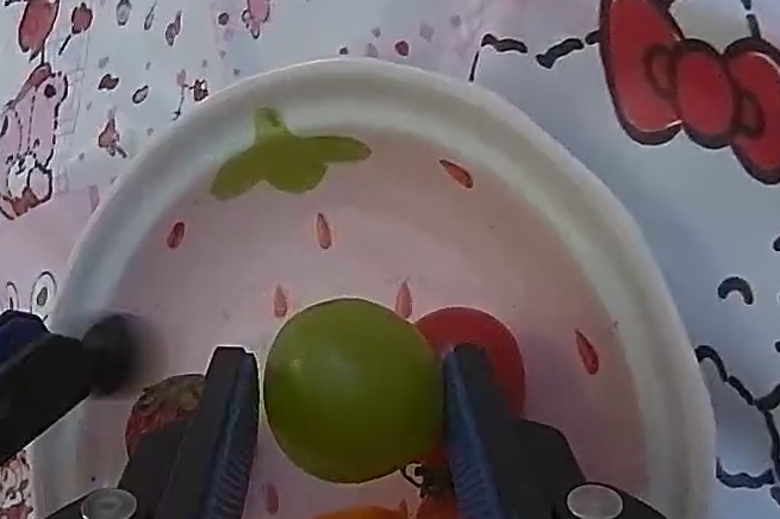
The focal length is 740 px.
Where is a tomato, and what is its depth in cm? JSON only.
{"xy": [470, 323], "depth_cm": 14.4}
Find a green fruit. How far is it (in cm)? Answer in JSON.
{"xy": [351, 381], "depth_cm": 11.8}
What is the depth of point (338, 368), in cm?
11.9
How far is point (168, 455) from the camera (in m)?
0.09
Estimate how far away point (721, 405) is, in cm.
12.1
